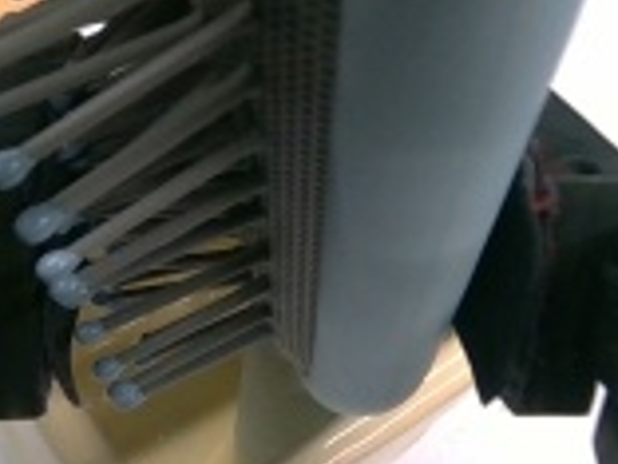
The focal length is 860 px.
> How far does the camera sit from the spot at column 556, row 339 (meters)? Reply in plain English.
It's about 0.094m away.
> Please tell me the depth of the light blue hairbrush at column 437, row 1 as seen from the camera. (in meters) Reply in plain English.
Close to 0.058m.
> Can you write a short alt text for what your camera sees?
A close-up of a blue-grey hairbrush with ball-tipped bristles between dark gripper jaws, above a yellowish container.
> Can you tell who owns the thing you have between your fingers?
No, I can't tell from the photo who owns it.
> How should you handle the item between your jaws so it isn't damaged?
Keep a steady, gentle grip and avoid bending or crushing the bristles.
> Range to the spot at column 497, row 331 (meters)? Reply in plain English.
Its depth is about 0.097m.
